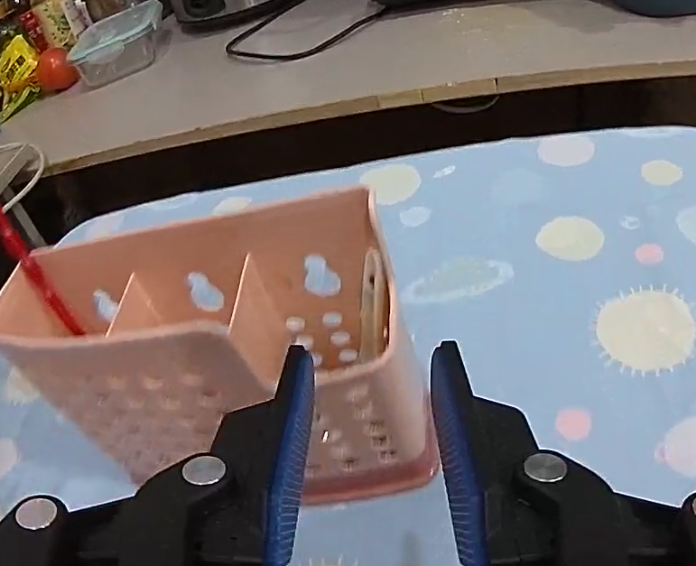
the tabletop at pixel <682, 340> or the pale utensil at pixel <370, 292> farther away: The tabletop.
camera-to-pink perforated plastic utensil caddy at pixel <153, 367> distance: 20.2 centimetres.
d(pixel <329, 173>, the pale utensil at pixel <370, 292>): 27.2 centimetres.
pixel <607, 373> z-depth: 28.5 centimetres.
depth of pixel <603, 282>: 32.9 centimetres.
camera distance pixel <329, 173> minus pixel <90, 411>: 25.1 centimetres.
